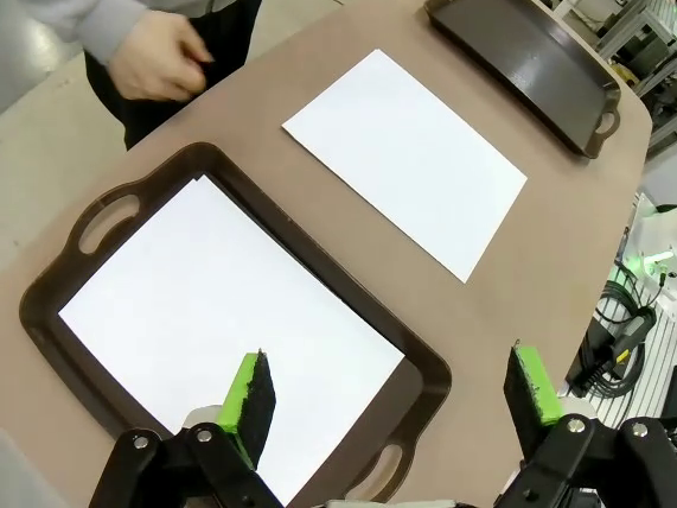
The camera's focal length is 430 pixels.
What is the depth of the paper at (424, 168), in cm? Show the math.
True size ≈ 29.4 cm
Opposite edges: (329, 87), (496, 230)
Size in pixels = sqrt((496 - 329)^2 + (230 - 87)^2) = 220 px
Depth = focal length * true size / size in pixels = 430 * 29.4 / 220 = 57.5 cm
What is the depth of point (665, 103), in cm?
208.1
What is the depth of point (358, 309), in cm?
44.9
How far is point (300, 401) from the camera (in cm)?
39.8
